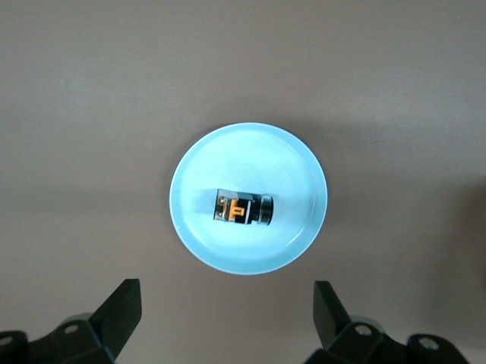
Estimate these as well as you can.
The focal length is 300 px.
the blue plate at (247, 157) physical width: 18.6 centimeters
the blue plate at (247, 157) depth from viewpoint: 35.0 centimeters
